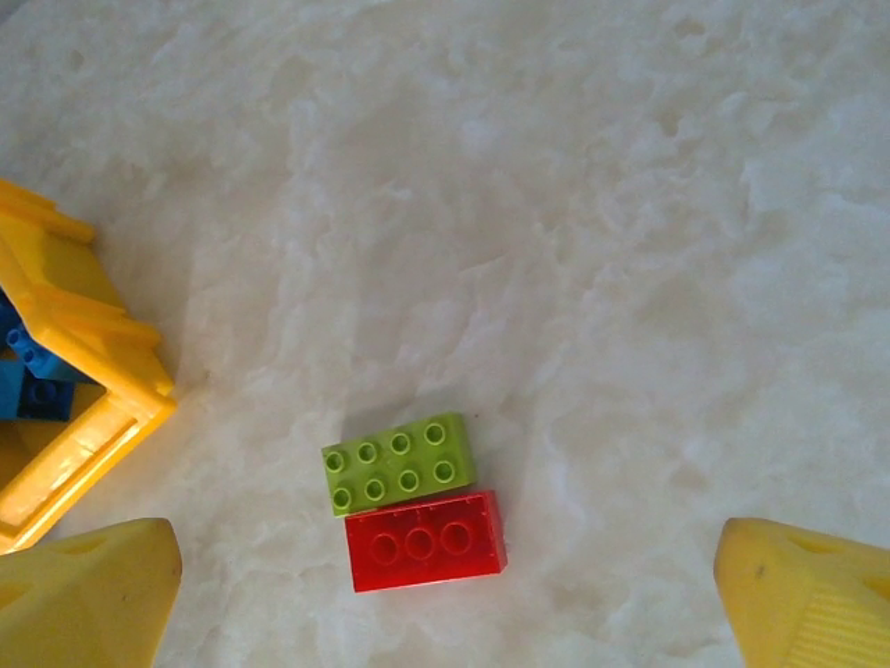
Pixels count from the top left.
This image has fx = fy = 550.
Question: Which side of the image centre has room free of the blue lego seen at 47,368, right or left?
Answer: right

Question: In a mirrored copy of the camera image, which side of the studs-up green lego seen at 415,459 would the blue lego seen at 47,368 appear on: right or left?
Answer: right

